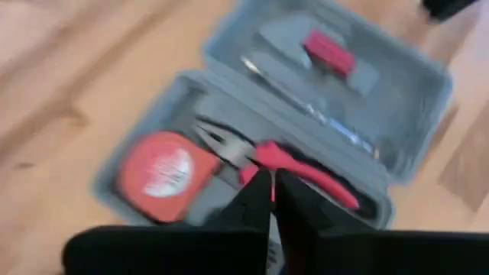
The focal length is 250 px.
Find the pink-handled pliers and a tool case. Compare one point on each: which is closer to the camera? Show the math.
Pink-handled pliers: at (237, 151), depth: about 19.7 cm
Tool case: at (390, 101), depth: about 22.8 cm
Comparison: 19.7 < 22.8
Closer: pink-handled pliers
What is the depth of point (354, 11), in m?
0.262
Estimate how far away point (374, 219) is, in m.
0.195
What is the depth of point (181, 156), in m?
0.185
